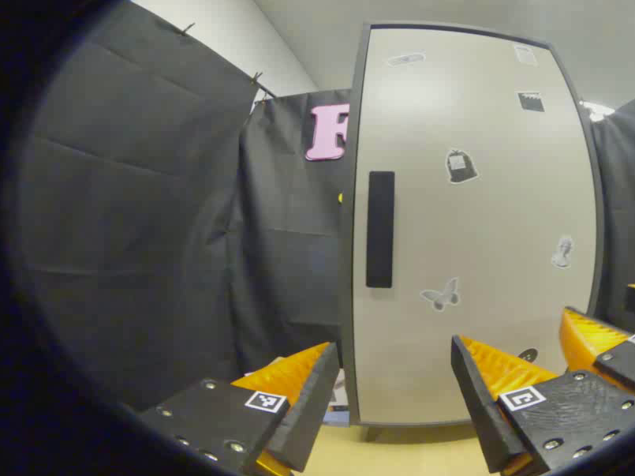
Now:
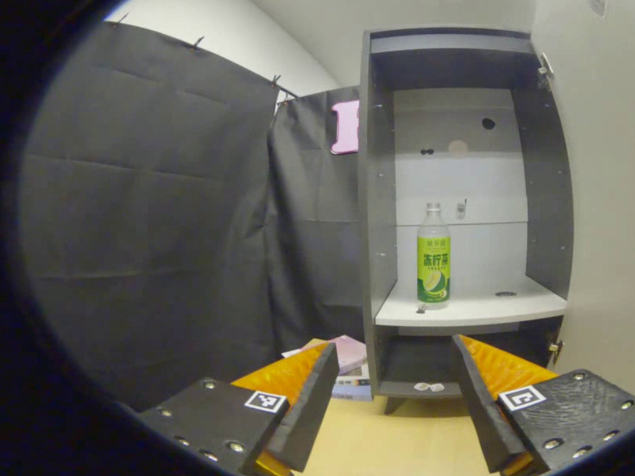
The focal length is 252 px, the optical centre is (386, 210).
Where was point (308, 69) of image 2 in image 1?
[289, 69]
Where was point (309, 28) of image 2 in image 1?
[297, 30]
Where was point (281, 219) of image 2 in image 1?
[246, 226]
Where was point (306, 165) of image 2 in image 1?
[278, 170]
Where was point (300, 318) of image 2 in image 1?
[263, 334]
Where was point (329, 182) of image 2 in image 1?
[301, 190]
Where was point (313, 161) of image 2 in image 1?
[286, 166]
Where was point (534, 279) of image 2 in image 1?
hidden
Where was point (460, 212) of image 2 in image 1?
hidden
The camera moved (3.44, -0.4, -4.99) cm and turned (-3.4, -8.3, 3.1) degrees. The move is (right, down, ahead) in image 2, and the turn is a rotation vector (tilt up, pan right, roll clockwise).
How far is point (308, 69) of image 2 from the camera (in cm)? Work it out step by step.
Same point in image 1: (289, 69)
Lens distortion: too large to triangulate
Depth ≈ 207.4 cm
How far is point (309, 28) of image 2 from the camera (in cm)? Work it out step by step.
Same point in image 1: (297, 30)
Lens distortion: too large to triangulate
Depth ≈ 173.3 cm
